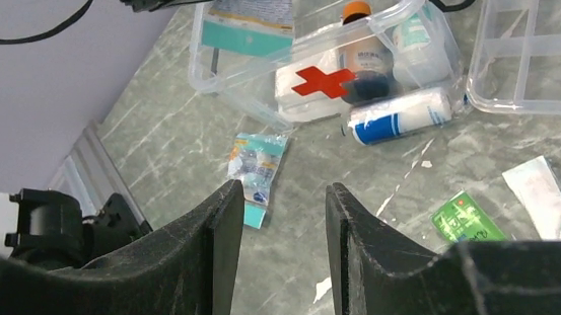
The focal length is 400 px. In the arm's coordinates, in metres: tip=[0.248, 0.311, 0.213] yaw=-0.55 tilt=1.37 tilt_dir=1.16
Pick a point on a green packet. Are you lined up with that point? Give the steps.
Green packet: pixel (460, 219)
Going straight down, the gripper lands at: (446, 258)
Gap right in the image ≈ 0.019 m
Gap up in the image ≈ 0.022 m
Image right, in the arm's axes = (cos(yaw), sin(yaw)) = (cos(-0.55), sin(-0.55)) = (0.853, -0.523)
Image up, in the arm's axes = (-sin(yaw), cos(yaw)) = (0.523, 0.853)
Move = gap right × image right + gap up × image up = 0.019 × (0.853, -0.523) + 0.022 × (0.523, 0.853) = (0.028, 0.009) m
Target = tip + move = (0.248, 0.311) + (0.028, 0.009) = (0.276, 0.320) m
Distance to move = √(0.028² + 0.009²) = 0.029 m
Lined up (within 0.02 m)? 0.029 ≥ 0.02, so no
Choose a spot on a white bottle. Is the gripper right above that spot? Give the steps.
White bottle: pixel (421, 67)
Going straight down, the gripper lands at: (446, 258)
Gap right in the image ≈ 0.016 m, ignoring height (the point only appears left of the landing spot because of the viewpoint)
Gap up in the image ≈ 0.137 m
Image right, in the arm's axes = (cos(yaw), sin(yaw)) = (cos(-0.55), sin(-0.55)) = (0.853, -0.523)
Image up, in the arm's axes = (-sin(yaw), cos(yaw)) = (0.523, 0.853)
Move = gap right × image right + gap up × image up = 0.016 × (0.853, -0.523) + 0.137 × (0.523, 0.853) = (0.085, 0.108) m
Target = tip + move = (0.248, 0.311) + (0.085, 0.108) = (0.333, 0.419) m
Distance to move = √(0.085² + 0.108²) = 0.137 m
Lined up (within 0.02 m)? 0.137 ≥ 0.02, so no
